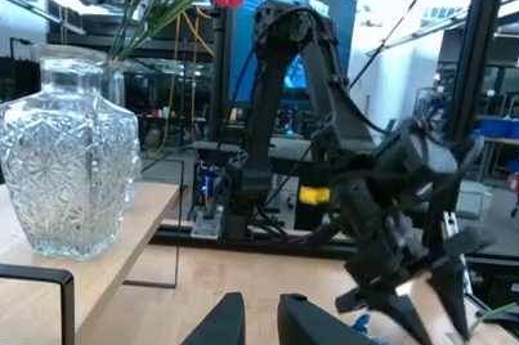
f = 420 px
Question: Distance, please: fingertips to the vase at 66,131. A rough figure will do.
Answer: 19 cm

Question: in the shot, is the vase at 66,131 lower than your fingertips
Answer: no

